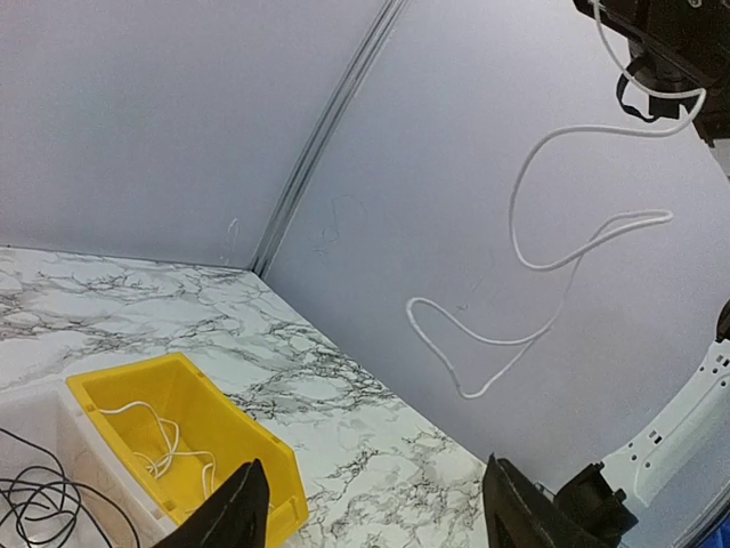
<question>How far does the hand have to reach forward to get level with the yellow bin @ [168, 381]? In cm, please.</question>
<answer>Around 17.7 cm</answer>
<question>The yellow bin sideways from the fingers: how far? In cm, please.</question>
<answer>18.4 cm to the left</answer>
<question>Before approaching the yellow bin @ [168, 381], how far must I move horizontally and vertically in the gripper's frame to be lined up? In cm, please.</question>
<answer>18.4 cm to the left, 12.1 cm down</answer>
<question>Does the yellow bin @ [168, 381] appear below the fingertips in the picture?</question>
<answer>No</answer>
